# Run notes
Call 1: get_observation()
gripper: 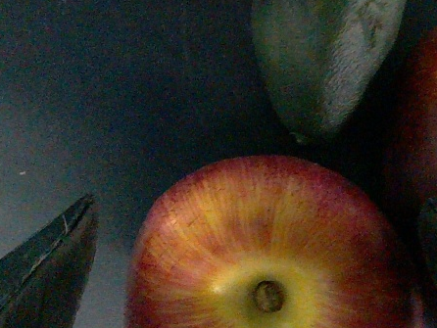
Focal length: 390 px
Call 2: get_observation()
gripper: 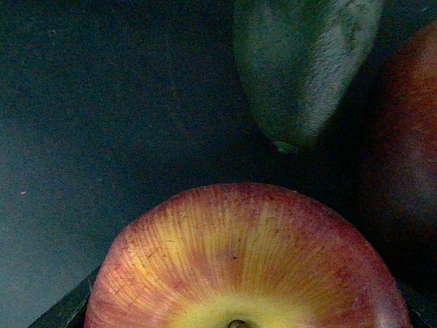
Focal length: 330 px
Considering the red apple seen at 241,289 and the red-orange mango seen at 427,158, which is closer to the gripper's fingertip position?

The red apple

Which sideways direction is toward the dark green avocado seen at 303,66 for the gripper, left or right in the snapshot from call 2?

Right

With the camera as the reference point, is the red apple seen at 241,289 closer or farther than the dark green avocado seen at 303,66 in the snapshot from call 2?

Closer

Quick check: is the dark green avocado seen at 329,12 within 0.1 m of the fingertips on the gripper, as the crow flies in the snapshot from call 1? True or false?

True

